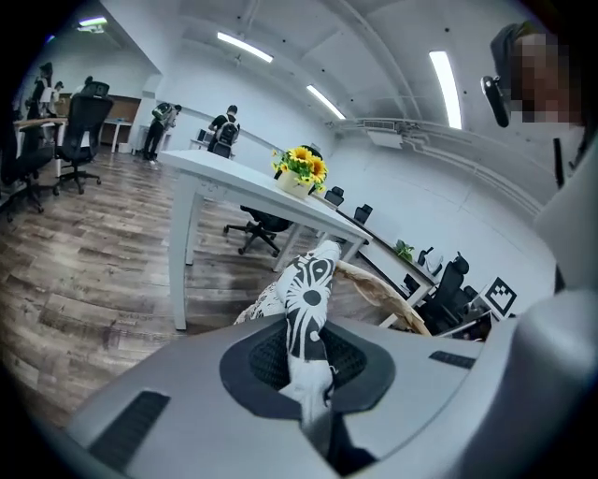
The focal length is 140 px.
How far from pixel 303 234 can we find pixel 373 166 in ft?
9.06

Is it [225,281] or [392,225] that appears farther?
[392,225]

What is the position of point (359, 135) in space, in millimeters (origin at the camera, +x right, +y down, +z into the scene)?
(1848, -3476, 3779)

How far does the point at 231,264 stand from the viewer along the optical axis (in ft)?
3.64

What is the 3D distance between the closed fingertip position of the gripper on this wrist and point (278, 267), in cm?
122.9

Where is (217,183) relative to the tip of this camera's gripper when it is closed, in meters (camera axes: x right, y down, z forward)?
(-0.212, -0.192, 0.184)

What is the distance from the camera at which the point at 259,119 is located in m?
3.00

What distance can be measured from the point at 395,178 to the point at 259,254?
3.45 m

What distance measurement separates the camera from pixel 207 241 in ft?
3.86

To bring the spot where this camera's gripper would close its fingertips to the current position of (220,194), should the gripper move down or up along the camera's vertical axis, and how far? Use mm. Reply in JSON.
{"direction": "up", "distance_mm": 172}

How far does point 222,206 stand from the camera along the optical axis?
6.547 ft

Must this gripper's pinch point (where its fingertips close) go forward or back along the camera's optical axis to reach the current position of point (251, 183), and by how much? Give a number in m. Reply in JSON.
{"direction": "forward", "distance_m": 0.216}

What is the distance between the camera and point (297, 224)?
115.0cm

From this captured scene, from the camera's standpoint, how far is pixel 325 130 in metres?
3.95

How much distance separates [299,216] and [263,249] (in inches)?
46.22

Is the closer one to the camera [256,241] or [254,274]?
[254,274]

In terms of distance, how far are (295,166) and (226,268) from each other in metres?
0.97

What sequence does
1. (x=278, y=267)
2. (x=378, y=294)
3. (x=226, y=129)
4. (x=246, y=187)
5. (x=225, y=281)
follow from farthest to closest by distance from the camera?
(x=226, y=129), (x=278, y=267), (x=225, y=281), (x=378, y=294), (x=246, y=187)

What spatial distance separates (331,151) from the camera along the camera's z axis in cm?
451.6

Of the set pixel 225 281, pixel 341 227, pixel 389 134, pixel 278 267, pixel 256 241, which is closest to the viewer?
pixel 341 227

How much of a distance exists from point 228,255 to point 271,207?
3.240 ft

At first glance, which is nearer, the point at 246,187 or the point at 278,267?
the point at 246,187

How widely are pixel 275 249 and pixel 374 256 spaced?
8.076 ft

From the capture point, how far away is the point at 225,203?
2.12 metres

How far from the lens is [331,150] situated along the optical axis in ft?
14.74

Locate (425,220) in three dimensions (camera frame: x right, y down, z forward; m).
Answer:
(2.466, -0.430, 2.289)

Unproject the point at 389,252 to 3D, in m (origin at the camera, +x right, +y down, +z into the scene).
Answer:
(0.693, 0.083, 1.026)
